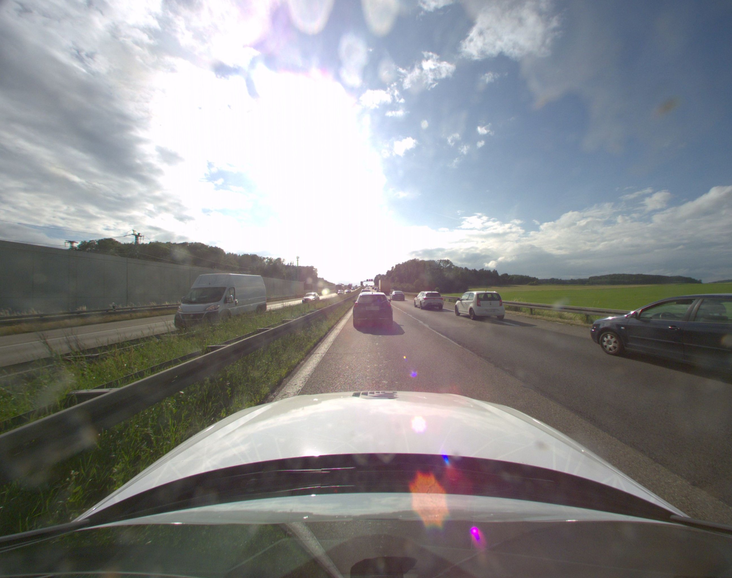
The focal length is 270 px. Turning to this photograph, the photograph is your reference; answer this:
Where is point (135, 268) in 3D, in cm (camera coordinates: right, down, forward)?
(-2536, -203, 2948)

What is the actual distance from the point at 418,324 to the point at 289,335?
21.4 feet

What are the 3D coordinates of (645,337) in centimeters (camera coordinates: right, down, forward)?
(557, 101, 556)

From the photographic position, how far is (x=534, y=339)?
825 centimetres

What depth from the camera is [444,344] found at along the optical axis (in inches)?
297

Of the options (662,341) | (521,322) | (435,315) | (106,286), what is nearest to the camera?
(662,341)

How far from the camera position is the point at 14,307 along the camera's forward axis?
63.3 feet

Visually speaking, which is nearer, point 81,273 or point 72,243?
point 81,273

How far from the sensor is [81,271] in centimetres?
2388

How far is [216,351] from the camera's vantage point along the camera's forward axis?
4.40m

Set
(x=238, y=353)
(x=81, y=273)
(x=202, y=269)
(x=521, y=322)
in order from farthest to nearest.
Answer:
(x=202, y=269), (x=81, y=273), (x=521, y=322), (x=238, y=353)

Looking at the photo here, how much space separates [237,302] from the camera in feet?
46.6

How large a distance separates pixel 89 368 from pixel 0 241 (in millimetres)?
26111

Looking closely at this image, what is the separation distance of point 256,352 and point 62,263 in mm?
28950

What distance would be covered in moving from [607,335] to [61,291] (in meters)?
34.7

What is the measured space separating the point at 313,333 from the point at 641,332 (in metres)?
8.19

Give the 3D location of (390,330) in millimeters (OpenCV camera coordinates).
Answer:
(771, 1658, 10613)

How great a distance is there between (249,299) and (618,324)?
601 inches

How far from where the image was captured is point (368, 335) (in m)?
9.31

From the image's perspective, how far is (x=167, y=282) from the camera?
1341 inches

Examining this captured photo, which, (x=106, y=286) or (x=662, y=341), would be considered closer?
(x=662, y=341)

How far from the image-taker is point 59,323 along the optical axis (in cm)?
1649

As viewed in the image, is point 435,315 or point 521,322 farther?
point 435,315
